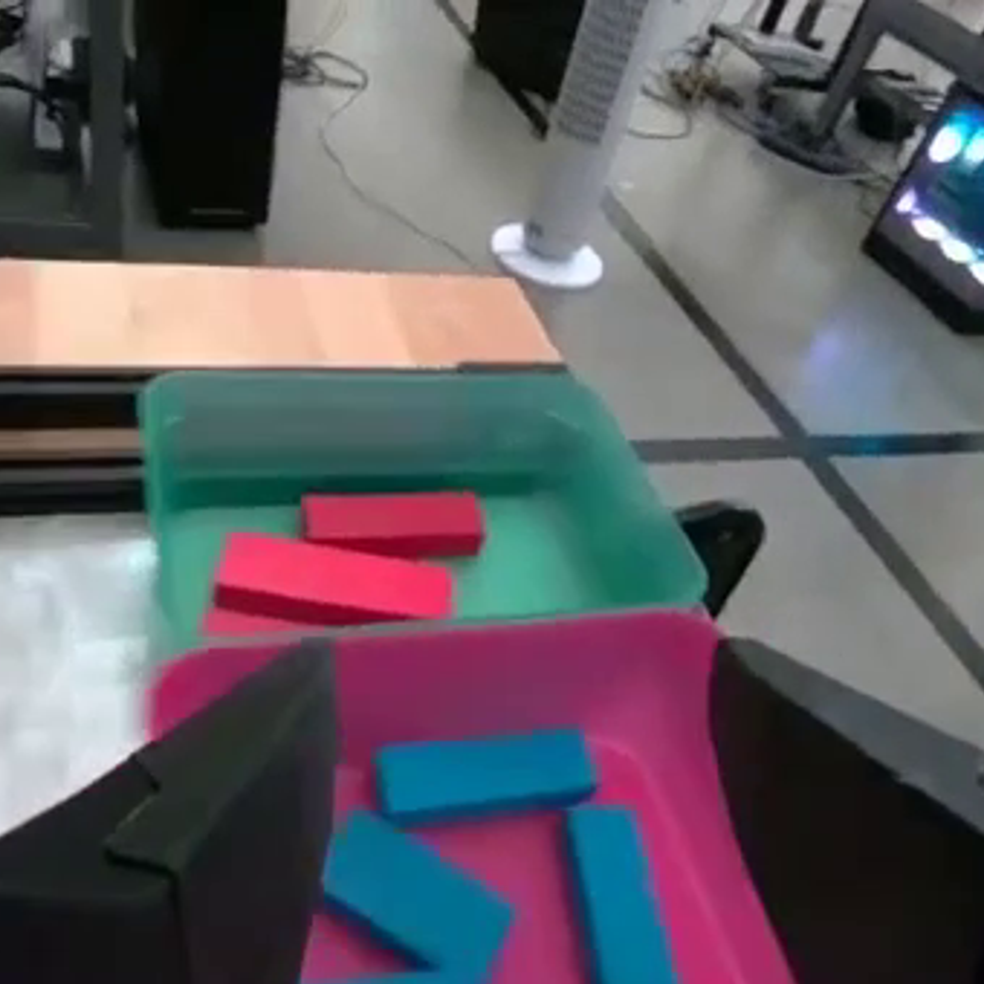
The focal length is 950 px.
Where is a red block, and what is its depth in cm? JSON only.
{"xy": [296, 580], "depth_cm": 35.7}
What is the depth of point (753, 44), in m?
3.258
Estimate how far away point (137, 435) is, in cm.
41.3
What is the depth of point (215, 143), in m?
1.933
